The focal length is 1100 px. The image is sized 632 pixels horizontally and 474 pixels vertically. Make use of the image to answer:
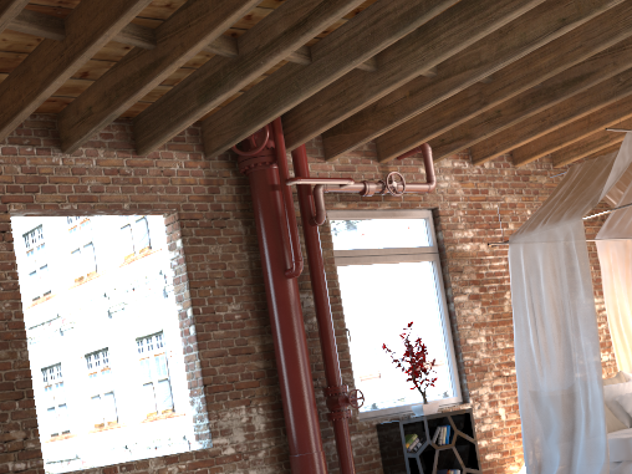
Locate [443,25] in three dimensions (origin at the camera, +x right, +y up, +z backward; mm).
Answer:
(841, 1391, -7349)

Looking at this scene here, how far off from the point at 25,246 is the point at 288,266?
98.3 feet

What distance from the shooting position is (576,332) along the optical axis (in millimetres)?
8005

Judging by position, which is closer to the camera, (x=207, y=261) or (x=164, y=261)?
(x=207, y=261)

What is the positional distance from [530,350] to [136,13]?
4042mm

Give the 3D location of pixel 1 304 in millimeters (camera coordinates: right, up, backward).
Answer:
(-2074, -453, -7401)

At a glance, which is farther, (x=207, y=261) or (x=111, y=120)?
(x=207, y=261)

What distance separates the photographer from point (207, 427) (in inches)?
320

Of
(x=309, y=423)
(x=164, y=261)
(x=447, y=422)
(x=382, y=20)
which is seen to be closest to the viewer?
(x=382, y=20)

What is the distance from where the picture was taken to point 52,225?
1386 inches

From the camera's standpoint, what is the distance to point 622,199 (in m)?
8.97

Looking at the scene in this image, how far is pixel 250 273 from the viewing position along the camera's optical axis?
8628 millimetres

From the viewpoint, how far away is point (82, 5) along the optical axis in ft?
20.6

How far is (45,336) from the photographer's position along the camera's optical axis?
3597 cm

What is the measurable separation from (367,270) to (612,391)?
232 cm

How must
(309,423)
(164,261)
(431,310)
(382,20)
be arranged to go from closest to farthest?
1. (382,20)
2. (309,423)
3. (431,310)
4. (164,261)

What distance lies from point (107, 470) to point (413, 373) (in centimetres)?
284

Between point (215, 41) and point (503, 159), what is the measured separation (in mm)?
4429

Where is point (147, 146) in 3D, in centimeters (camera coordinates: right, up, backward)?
(-122, 65, -815)

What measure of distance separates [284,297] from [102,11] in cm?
299

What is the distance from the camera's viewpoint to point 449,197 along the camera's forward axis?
33.2 feet

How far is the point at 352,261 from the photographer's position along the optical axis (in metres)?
9.37

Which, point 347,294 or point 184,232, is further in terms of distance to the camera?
point 347,294
